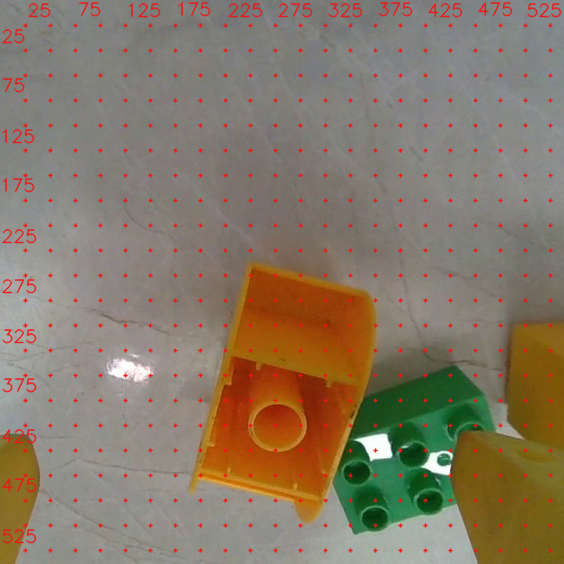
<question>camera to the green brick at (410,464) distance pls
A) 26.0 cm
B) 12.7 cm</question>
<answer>B</answer>
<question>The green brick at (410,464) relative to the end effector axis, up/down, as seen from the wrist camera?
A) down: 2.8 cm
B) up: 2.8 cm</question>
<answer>A</answer>
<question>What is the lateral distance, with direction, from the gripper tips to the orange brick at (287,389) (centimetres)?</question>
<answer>Right: 1.2 cm.</answer>
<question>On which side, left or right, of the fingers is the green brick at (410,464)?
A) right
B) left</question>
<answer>A</answer>
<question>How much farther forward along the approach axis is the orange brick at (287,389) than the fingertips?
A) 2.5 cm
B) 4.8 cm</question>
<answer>A</answer>
